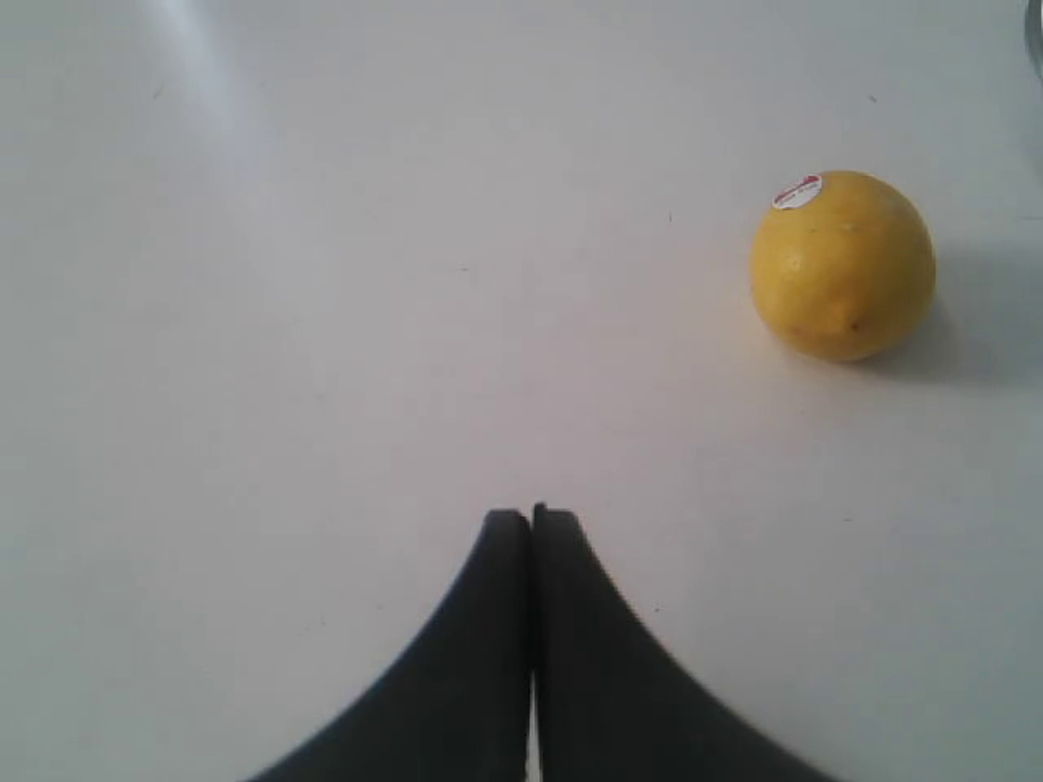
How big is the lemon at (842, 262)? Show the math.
Real size ≈ 5.9 cm
Edge pixels: (842, 171), (842, 360)
Size in the image = 360 - 171 = 189 px
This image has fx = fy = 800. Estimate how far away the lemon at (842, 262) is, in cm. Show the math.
Depth = focal length · real size / size in the image = 800 · 5.9 / 189 = 25.0 cm
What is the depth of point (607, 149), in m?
0.36
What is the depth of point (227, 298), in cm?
32.2
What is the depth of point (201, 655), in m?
0.23
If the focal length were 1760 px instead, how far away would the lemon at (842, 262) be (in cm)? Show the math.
Depth = focal length · real size / size in the image = 1760 · 5.9 / 189 = 54.9 cm
